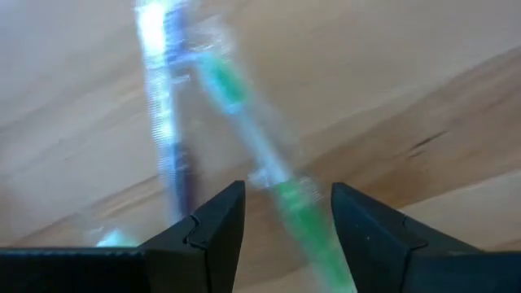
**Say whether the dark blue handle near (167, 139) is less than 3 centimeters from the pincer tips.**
No.

